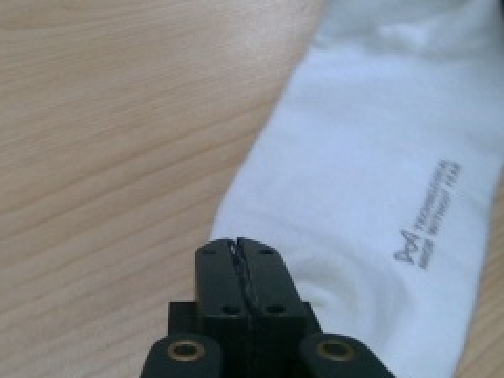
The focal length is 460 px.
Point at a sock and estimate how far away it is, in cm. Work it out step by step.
Location: (362, 192)
Endpoints: (270, 122), (488, 215)
Apparent size = √((488 - 270)² + (215 - 122)²) = 237 px
Physical size ≈ 8.0 cm
Distance = focal length · physical size / apparent size = 460 · 8.0 / 237 = 15.5 cm
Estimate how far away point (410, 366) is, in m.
0.107
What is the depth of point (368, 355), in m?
0.072
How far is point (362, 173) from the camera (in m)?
0.155
